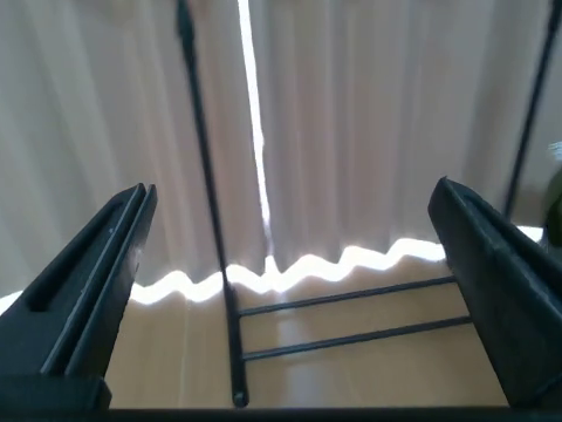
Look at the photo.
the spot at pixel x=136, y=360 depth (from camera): 0.998 metres
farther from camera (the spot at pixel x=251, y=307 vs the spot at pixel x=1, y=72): the spot at pixel x=251, y=307
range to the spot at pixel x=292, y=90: 0.985 metres
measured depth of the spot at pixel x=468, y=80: 1.028 metres
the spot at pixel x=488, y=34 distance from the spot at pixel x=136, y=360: 1.238 metres
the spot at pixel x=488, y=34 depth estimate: 0.974 metres
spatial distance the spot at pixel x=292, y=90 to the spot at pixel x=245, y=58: 0.149 metres
